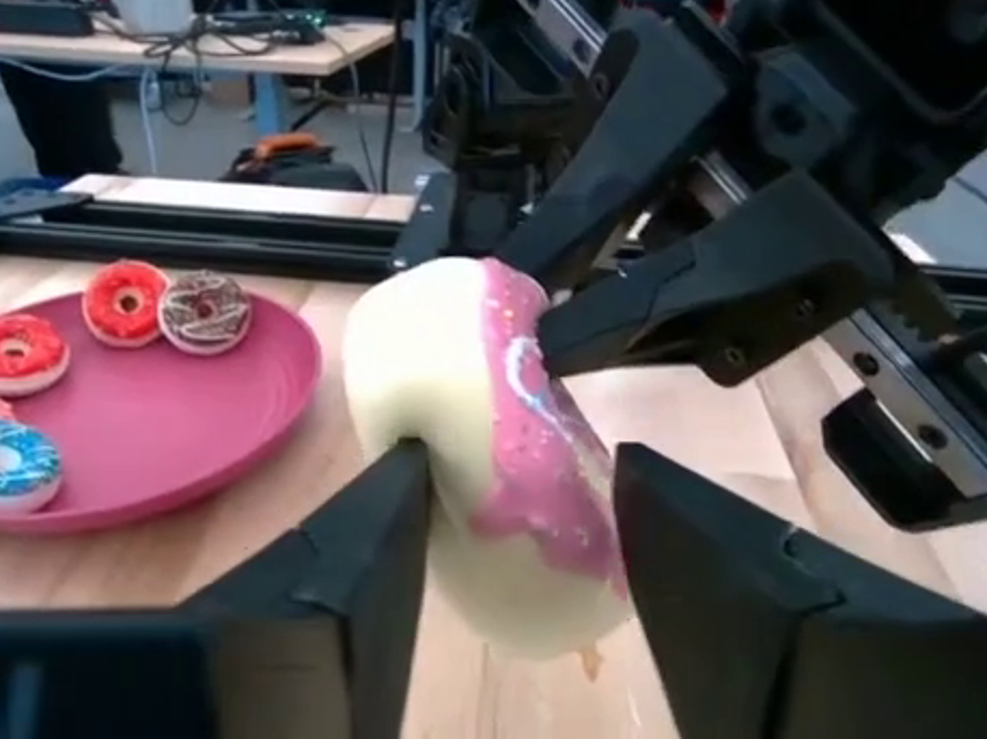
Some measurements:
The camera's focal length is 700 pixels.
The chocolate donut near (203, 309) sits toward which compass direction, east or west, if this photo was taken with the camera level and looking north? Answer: west
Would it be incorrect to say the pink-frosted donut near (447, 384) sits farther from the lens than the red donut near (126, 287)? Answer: yes
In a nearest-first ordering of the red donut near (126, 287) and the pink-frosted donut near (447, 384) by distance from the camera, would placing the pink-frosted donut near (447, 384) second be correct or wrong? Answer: wrong
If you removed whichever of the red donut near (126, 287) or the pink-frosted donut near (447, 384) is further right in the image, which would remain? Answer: the red donut
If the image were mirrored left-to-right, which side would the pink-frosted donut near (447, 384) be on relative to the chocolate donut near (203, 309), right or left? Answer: left
